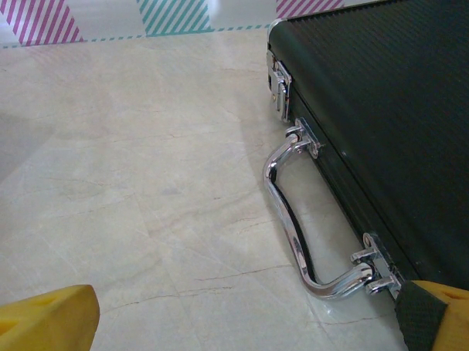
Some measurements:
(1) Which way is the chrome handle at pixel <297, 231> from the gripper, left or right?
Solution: Right!
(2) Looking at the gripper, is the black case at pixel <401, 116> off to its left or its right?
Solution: Hmm, right.
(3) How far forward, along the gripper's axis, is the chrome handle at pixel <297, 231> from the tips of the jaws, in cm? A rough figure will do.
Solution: 8 cm in the pointing direction.
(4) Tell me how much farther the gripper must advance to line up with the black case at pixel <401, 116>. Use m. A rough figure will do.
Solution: Still 0.08 m.
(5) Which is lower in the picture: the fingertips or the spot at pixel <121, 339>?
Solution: In the picture, the spot at pixel <121, 339> appears lower than the fingertips.
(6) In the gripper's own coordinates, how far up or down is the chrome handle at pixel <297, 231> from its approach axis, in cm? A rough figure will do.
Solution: Go 3 cm down.
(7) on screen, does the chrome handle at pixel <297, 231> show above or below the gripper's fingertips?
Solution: In the picture, the chrome handle at pixel <297, 231> is above the gripper's fingertips.
